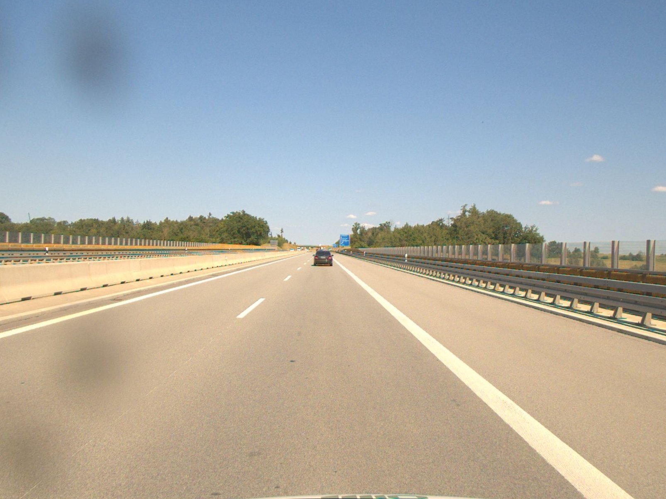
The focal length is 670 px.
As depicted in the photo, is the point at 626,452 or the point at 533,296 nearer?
the point at 626,452

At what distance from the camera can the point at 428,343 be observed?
36.7 feet

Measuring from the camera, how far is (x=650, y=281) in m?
16.1

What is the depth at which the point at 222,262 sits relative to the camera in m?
49.8

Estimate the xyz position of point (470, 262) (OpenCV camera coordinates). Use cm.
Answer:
(730, 67, 3571)

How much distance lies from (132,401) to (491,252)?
89.1ft

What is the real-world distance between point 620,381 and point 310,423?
13.5ft

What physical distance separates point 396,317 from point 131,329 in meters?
5.81

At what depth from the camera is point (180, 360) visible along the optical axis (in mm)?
9348

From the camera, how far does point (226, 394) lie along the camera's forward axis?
7.29 meters

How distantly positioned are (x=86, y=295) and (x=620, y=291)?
46.7 ft

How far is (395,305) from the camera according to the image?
18.7 metres

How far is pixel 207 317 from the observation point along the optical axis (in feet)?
49.9

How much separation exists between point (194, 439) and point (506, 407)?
120 inches

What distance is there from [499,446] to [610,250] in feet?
48.3

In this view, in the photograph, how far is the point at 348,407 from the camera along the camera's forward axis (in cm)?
661

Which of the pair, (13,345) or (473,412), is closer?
(473,412)

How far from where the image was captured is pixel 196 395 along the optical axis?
727 centimetres

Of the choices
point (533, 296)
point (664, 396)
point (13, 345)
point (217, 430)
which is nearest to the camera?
point (217, 430)

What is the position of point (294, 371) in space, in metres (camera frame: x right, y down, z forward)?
(-0.48, 1.48, 8.57)

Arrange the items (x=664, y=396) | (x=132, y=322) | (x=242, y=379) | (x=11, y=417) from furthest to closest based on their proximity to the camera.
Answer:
(x=132, y=322) → (x=242, y=379) → (x=664, y=396) → (x=11, y=417)

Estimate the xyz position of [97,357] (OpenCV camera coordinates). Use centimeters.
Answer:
(-336, 147, 964)

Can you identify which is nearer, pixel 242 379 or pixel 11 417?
pixel 11 417
